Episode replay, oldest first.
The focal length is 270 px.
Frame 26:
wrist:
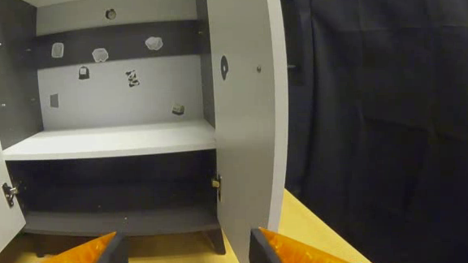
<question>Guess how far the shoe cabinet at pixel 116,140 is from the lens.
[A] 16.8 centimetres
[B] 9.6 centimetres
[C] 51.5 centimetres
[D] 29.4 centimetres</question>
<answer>[C]</answer>
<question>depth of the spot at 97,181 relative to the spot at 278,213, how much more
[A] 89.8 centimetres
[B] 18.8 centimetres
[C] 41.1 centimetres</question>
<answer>[C]</answer>
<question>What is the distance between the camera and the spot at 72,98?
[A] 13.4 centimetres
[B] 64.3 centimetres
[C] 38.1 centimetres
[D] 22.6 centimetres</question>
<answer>[B]</answer>
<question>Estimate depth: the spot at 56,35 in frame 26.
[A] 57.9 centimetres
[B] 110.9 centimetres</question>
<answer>[A]</answer>
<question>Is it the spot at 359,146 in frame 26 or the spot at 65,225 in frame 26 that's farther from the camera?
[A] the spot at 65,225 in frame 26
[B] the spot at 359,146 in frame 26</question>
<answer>[B]</answer>
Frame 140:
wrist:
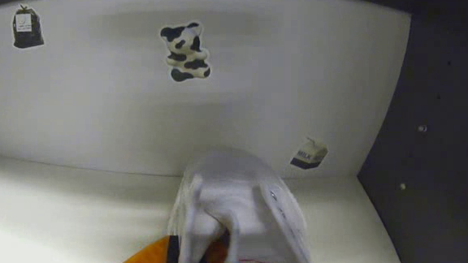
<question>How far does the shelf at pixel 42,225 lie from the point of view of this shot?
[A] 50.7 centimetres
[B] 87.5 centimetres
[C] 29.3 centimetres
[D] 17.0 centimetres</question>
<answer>[D]</answer>
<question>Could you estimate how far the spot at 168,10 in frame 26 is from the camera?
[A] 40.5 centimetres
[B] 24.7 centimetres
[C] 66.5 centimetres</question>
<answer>[C]</answer>
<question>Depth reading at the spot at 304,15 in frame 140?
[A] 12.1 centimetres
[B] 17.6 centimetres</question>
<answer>[B]</answer>
